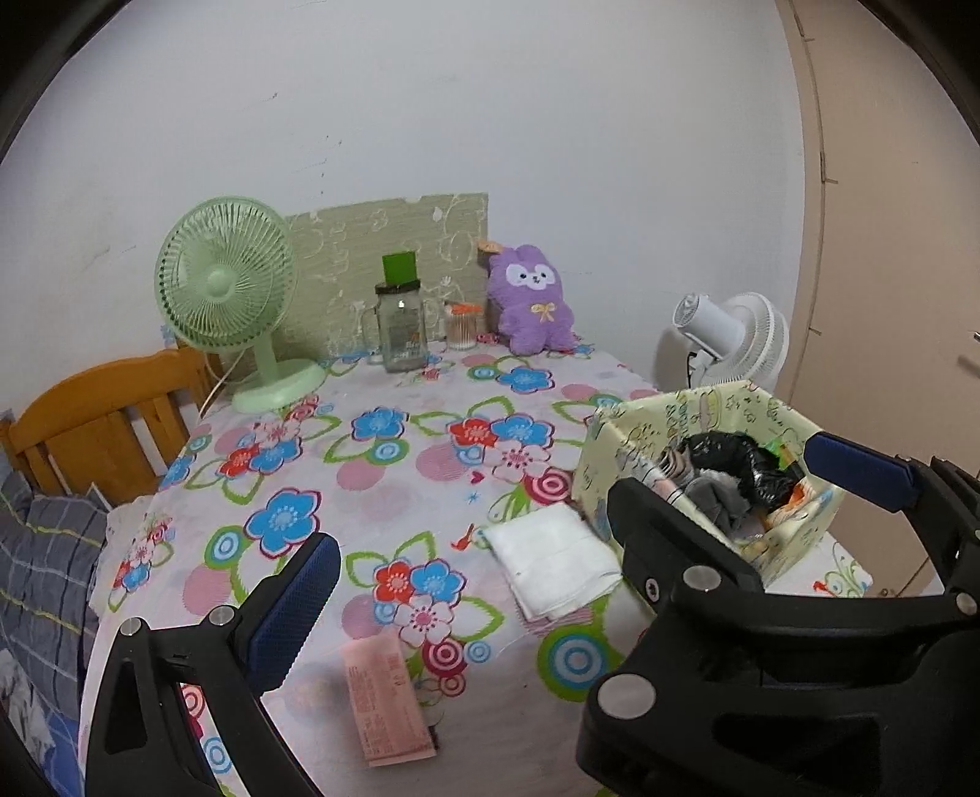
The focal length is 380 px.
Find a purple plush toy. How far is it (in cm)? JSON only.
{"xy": [533, 301], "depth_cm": 61.7}
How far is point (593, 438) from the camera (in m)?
0.27
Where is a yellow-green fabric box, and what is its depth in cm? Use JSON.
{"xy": [604, 448], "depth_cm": 25.6}
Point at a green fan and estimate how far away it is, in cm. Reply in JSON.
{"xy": [227, 289], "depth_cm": 36.4}
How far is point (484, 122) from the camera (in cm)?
53.2
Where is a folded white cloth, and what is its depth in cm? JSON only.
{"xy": [555, 568], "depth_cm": 24.1}
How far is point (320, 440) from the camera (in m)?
0.43
